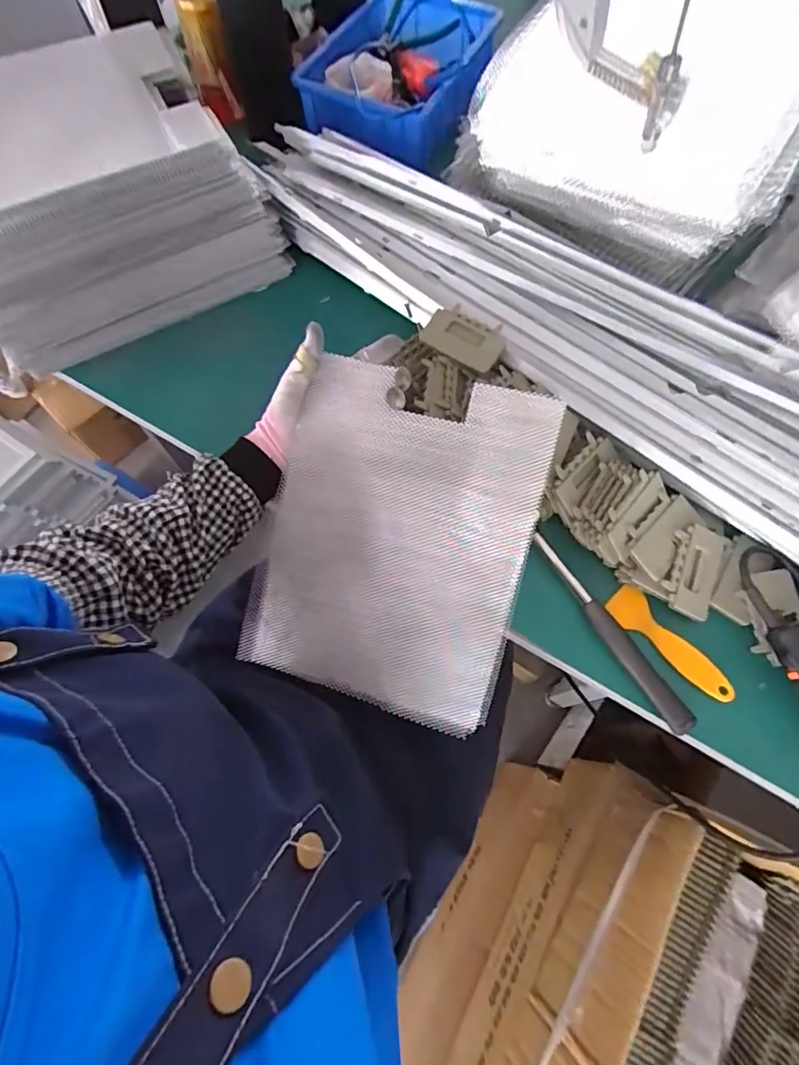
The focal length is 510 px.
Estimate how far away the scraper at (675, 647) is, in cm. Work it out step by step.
Opposite edges: (615, 592), (728, 703)
Physical size ≈ 14.8 cm
Size in pixels = √((728 - 615)² + (703 - 592)²) = 158 px
Depth = focal length × physical size / size in pixels = 510 × 14.8 / 158 = 47.8 cm
